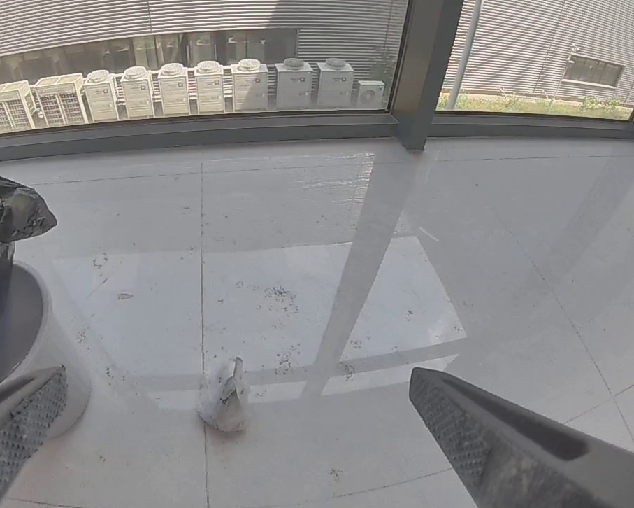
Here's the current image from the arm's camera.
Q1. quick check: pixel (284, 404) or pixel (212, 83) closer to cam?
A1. Pixel (284, 404).

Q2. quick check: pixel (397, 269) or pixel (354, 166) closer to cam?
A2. Pixel (397, 269).

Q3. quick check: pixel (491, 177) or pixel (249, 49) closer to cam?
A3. Pixel (249, 49).

